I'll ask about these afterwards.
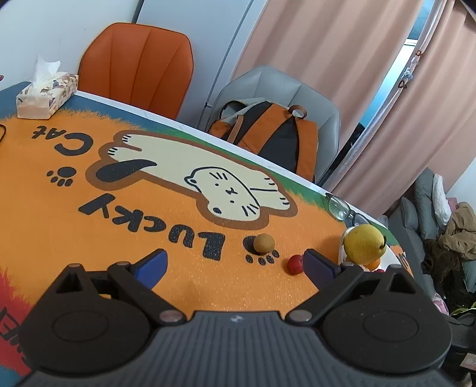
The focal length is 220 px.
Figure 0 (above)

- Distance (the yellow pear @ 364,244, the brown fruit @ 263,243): 14.4 centimeters
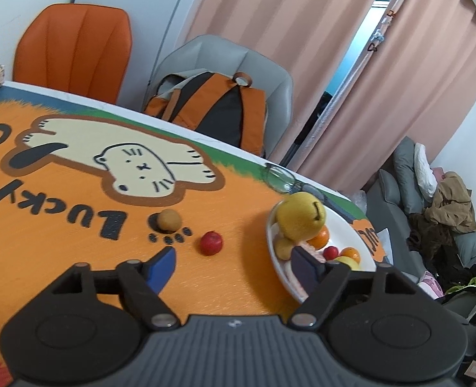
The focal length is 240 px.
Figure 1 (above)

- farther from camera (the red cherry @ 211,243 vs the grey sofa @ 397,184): The grey sofa
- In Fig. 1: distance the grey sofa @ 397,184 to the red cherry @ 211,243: 206.5 centimeters
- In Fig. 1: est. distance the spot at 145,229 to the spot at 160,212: 3.4 centimeters
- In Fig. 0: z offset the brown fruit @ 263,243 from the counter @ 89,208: 5.2 centimeters
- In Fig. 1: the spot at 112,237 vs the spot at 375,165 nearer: The spot at 112,237
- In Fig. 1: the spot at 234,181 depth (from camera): 39.2 centimeters
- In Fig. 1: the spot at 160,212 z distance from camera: 28.0 centimeters
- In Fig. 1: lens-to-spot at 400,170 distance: 172.6 centimeters
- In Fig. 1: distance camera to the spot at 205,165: 38.8 centimeters
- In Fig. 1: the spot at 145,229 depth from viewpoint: 25.2 centimeters
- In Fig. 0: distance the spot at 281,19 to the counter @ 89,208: 143.8 centimeters
